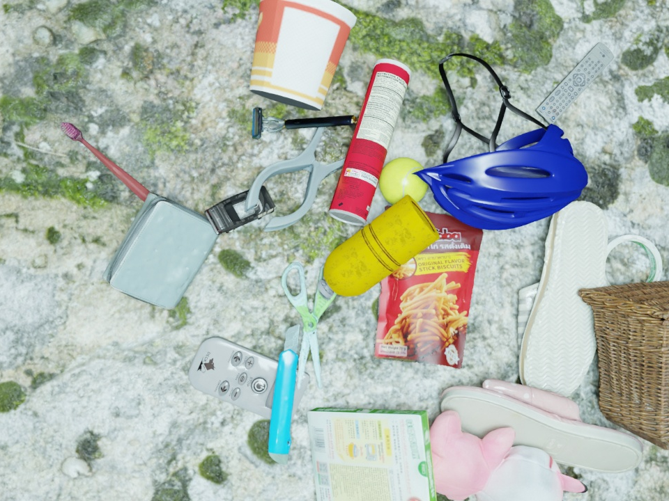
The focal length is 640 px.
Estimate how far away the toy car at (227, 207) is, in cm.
82.4
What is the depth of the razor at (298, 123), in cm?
84.0
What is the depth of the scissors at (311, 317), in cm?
85.1
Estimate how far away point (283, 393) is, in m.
0.827
